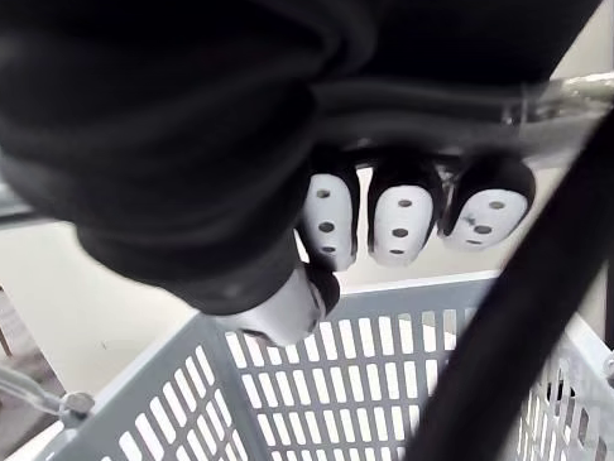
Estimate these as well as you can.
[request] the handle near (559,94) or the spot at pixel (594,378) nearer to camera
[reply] The handle near (559,94).
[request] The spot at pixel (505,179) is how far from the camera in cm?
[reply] About 7.8 cm.
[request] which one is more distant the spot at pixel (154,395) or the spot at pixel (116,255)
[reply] The spot at pixel (154,395).
